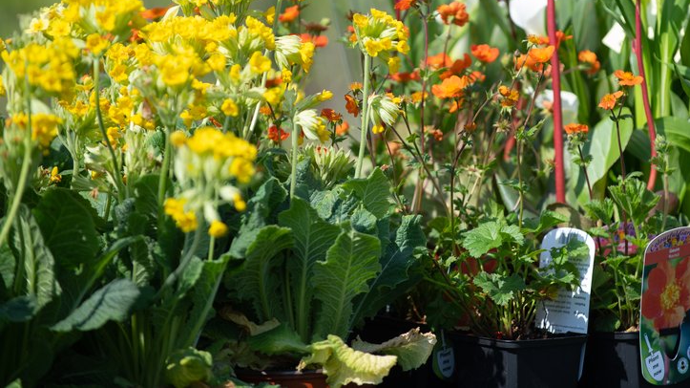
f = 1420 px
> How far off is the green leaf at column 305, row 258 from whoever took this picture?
111.1 centimetres
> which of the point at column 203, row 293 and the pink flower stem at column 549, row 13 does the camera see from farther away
The pink flower stem at column 549, row 13
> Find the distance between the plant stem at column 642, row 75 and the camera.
130.5 centimetres
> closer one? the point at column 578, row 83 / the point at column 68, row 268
The point at column 68, row 268
